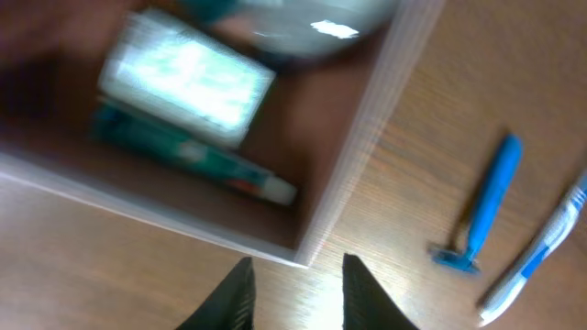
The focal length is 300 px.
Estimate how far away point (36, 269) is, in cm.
23.4
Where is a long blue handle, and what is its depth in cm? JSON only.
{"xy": [506, 160], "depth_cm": 22.4}
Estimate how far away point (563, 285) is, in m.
0.261
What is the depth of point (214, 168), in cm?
20.8
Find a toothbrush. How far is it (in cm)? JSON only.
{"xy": [563, 220], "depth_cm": 23.9}
